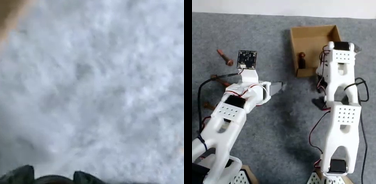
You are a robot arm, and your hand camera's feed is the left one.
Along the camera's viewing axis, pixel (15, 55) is 0.119 meters out.
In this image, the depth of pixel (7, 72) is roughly 0.121 meters.
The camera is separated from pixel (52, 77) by 0.123 meters.
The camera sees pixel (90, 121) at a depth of 0.132 meters.
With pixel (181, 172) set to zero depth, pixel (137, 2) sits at -0.031 meters.
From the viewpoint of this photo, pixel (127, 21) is 0.119 meters away.
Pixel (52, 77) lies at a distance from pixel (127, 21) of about 0.035 meters.
